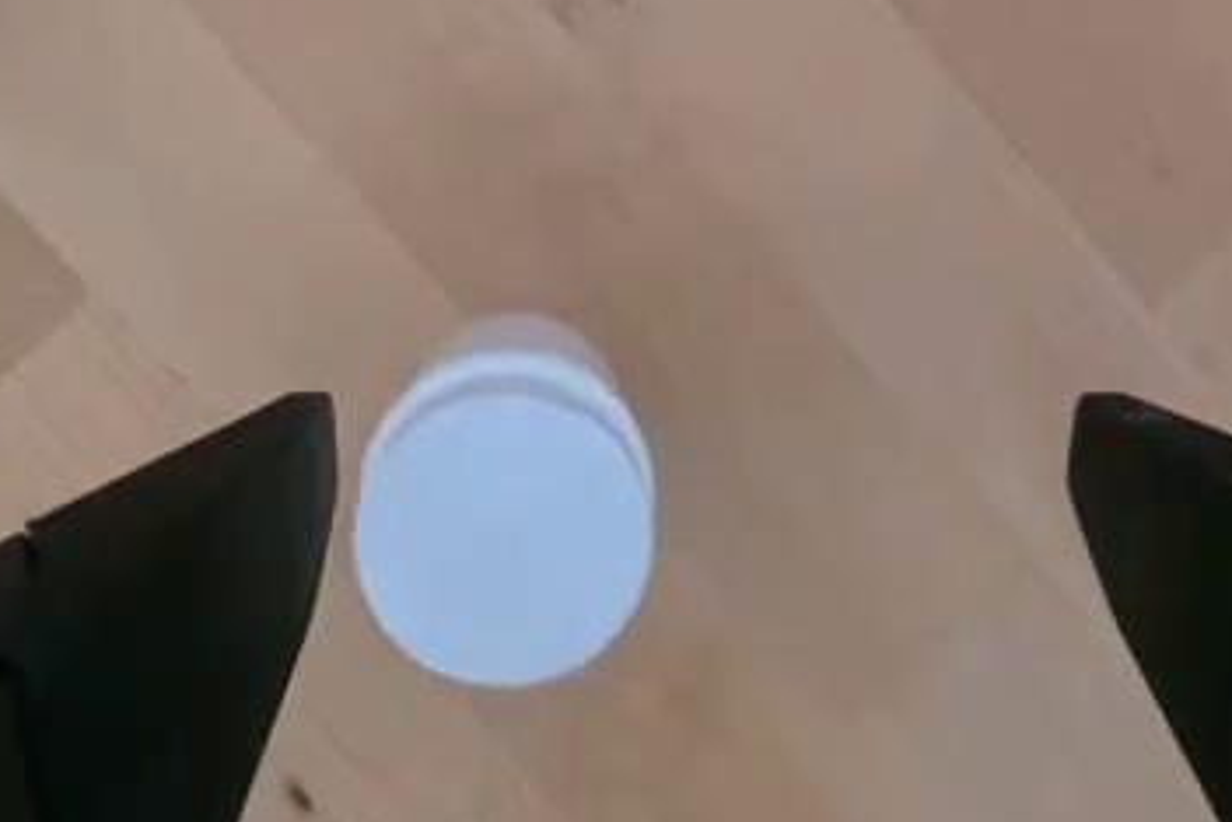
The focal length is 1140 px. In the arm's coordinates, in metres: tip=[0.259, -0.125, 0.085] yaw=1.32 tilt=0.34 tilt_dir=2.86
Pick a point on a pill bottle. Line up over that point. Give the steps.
Pill bottle: at (505, 533)
Where the gripper would land: (644, 333)
Offset right in the image ≈ -0.021 m
Offset up in the image ≈ -0.017 m
Image right, in the arm's axes = (cos(yaw), sin(yaw)) = (cos(1.32), sin(1.32)) = (0.248, 0.969)
Image up, in the arm's axes = (-sin(yaw), cos(yaw)) = (-0.969, 0.248)
Move = offset right × image right + offset up × image up = -0.021 × (0.248, 0.969) + (-0.017) × (-0.969, 0.248) = (0.011, -0.025) m
New position = tip + move = (0.259, -0.125) + (0.011, -0.025) = (0.270, -0.150) m
Distance to move = √(0.011² + (-0.025)²) = 0.027 m
Lined up before moving (within 0.02 m)? 0.027 ≥ 0.02, so no
